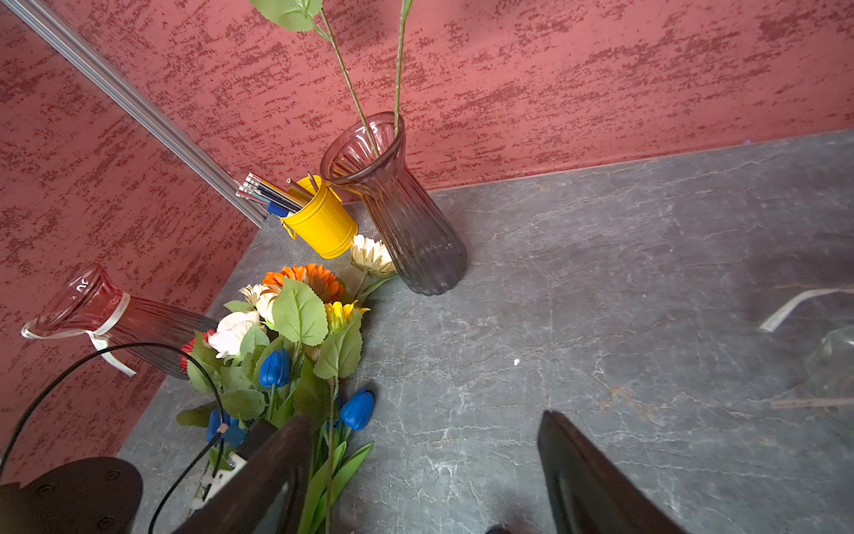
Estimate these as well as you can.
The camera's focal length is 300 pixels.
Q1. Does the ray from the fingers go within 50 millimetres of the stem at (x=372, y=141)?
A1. no

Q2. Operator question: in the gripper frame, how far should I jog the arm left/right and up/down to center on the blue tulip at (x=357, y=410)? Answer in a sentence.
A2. The in-plane displacement from the gripper axis to the blue tulip at (x=357, y=410) amounts to 77 millimetres to the left and 216 millimetres down.

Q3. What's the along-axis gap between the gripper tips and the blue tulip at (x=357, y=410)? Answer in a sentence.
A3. Moving straight along its axis, the tool tip reaches the level of the blue tulip at (x=357, y=410) after 179 millimetres.

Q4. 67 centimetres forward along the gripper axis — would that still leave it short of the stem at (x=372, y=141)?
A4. no

